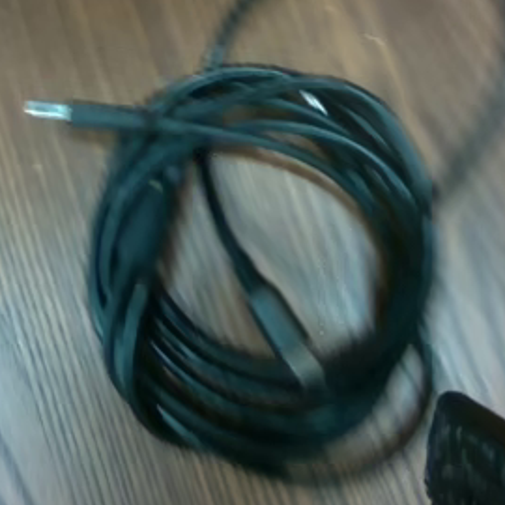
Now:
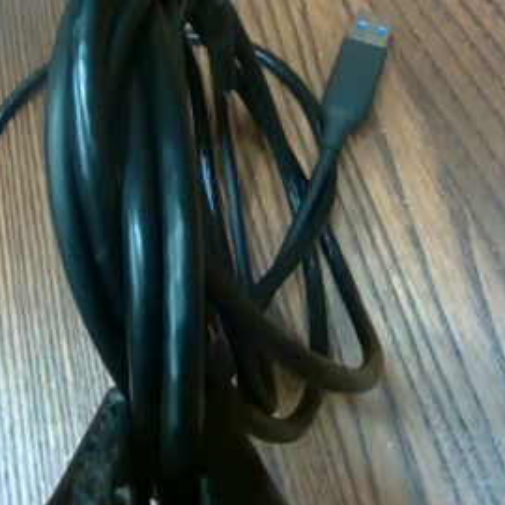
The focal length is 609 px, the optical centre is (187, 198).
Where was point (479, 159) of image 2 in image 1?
[496, 215]
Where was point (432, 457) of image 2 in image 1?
hidden
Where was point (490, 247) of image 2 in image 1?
out of view
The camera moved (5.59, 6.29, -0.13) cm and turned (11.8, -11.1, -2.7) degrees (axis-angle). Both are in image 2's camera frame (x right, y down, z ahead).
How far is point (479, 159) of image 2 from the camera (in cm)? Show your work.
Same point in image 1: (496, 215)
Lens distortion: small
With the camera's turn undone = (496, 215) rotated by (-11.8, 11.1, 2.7) degrees = (672, 375)
Disparity in y = 375 − 159 = 216 px
Pixels from centre = 375 − 198 = 177 px
Depth = (focal length × move down − pixels from centre × move ahead) ÷ disparity = (609 × 6.29 − 177 × (-0.13)) ÷ 216 = (3830.61 − (-23.01)) ÷ 216 = 3853.62 ÷ 216 = 17.8 cm
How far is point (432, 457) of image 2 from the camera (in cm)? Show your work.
Same point in image 1: hidden, so can't triangulate
Depth by eye ≈ 15.5 cm
